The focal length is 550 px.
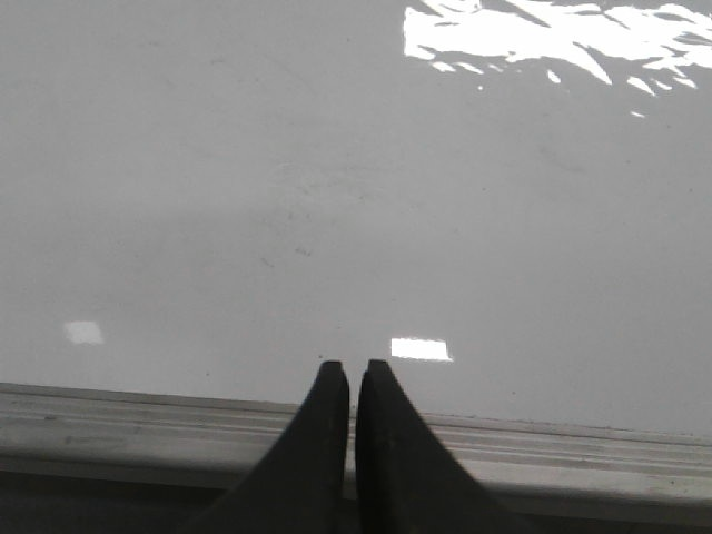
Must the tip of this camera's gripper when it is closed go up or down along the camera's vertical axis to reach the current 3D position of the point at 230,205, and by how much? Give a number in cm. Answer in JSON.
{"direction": "up", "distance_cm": 4.6}

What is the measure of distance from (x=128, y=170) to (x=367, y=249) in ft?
0.281

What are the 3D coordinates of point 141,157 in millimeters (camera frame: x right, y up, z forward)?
(-73, 30, 187)

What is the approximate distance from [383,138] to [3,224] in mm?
130

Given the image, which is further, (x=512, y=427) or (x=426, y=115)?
(x=426, y=115)

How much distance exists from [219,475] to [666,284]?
15.8cm

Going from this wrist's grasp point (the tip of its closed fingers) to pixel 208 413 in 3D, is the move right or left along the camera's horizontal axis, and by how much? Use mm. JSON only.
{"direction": "left", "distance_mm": 47}

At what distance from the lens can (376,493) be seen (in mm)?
77

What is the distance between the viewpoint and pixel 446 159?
19.5 centimetres

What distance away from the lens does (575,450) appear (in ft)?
0.562

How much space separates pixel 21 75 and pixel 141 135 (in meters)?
0.045

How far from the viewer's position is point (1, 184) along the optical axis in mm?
185

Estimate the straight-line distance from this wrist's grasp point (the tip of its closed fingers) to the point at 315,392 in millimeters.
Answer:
22

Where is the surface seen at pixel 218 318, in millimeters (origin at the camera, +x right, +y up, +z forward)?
(-45, -24, 180)

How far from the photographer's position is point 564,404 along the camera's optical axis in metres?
0.176

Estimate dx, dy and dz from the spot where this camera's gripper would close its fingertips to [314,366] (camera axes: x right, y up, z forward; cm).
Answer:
(-1.3, -0.7, 6.2)

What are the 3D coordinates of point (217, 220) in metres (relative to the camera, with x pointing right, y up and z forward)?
(-0.047, 0.008, 0.184)

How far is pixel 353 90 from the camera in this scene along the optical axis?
0.637 ft

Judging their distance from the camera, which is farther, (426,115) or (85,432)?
(426,115)

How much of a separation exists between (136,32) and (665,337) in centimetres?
20.3

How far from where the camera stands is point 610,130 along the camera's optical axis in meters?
0.201

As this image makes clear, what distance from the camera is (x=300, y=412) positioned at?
9.0 cm

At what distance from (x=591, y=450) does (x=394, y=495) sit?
127 millimetres

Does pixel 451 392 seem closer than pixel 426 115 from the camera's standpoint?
Yes

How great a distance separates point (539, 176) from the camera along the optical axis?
7.70 inches
